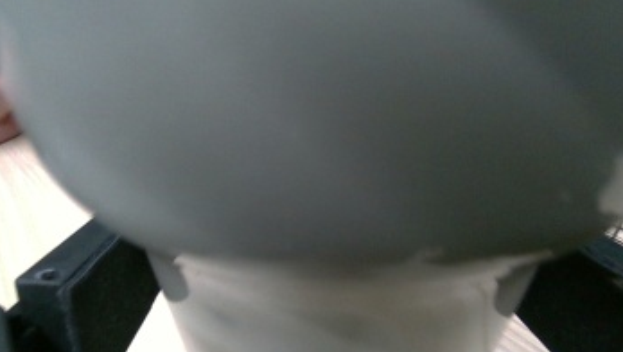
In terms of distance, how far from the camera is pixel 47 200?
276 millimetres

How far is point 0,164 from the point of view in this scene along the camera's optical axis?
1.044 ft

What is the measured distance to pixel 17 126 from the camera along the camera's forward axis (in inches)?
14.00

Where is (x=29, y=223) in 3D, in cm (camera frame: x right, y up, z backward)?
(-19.4, -3.3, -25.5)

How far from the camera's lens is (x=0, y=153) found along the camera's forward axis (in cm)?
33.4

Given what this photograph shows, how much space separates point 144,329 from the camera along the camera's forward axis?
0.188 m

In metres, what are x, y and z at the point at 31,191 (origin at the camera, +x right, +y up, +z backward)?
(-0.216, -0.012, -0.287)

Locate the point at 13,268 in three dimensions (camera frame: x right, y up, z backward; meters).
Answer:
(-0.179, -0.055, -0.221)

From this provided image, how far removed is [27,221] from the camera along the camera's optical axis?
256mm

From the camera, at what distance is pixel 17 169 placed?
1.025 ft

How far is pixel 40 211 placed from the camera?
0.266 meters

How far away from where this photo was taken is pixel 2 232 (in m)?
0.247
